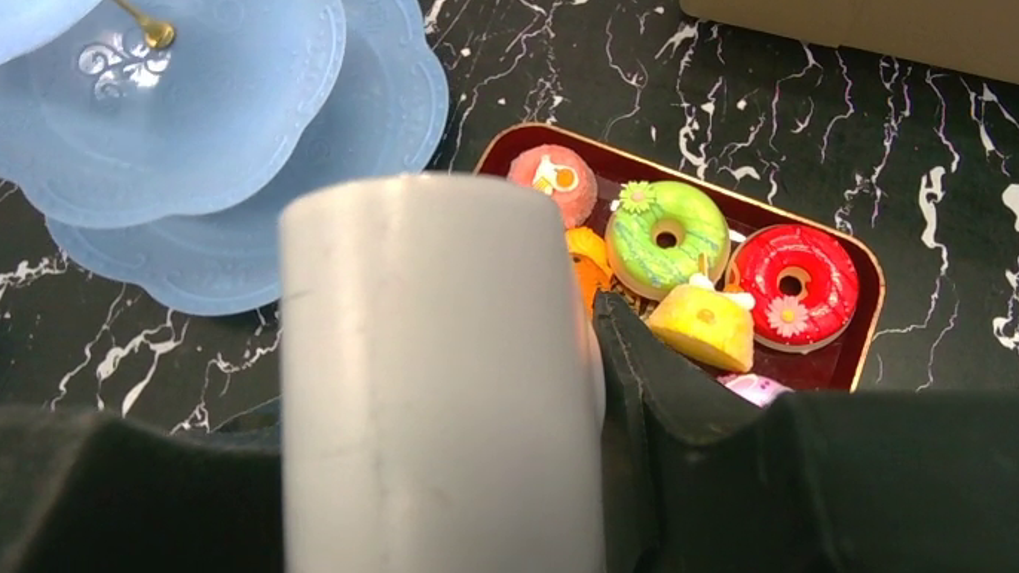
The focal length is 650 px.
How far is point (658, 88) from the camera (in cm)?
42.1
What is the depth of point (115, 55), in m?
0.326
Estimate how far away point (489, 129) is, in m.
0.423
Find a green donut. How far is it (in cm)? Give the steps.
Location: (664, 208)
Edges: (606, 243), (728, 237)
Span in pixels = √((728 - 606)² + (243 - 237)²) = 122 px
Physical span ≈ 6.6 cm
Depth = focal length · physical span / span in pixels = 650 · 6.6 / 122 = 35.2 cm
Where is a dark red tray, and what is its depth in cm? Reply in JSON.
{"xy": [831, 367], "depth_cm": 34.6}
